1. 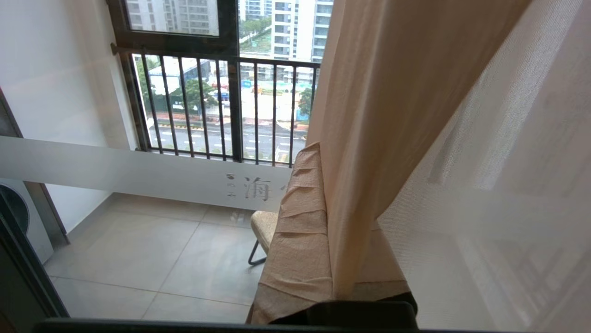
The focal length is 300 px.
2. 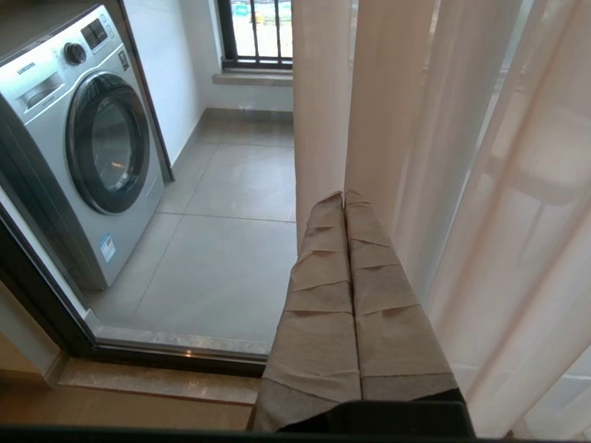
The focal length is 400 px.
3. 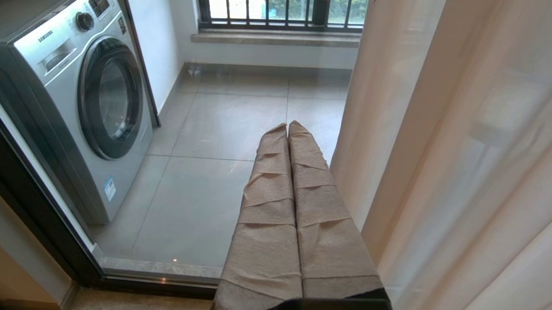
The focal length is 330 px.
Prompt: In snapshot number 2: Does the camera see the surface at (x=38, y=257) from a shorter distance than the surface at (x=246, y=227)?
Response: Yes.

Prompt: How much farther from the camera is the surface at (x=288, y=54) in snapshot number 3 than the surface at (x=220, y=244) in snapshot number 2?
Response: 0.30 m.

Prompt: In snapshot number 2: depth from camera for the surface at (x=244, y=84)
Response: 1.89 m.

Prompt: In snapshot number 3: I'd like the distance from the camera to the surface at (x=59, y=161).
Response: 1.01 m.

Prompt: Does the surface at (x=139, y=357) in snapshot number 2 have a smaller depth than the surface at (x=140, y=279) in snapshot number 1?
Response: Yes.

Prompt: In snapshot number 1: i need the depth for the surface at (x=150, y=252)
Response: 1.53 m.

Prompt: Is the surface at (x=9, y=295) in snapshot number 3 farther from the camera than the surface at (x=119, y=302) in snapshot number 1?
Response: No.

